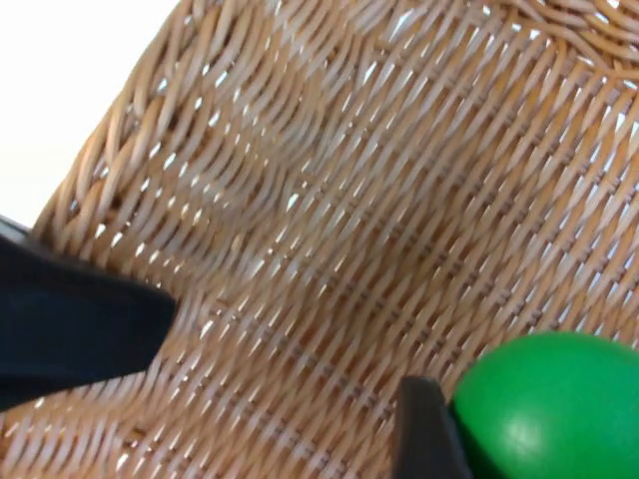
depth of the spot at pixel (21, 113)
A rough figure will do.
~30 cm.

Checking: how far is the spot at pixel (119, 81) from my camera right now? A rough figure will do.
~30 cm.

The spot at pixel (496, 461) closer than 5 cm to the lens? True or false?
False.

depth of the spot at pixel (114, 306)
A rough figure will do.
~16 cm.

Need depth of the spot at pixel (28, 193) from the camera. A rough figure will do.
~28 cm.

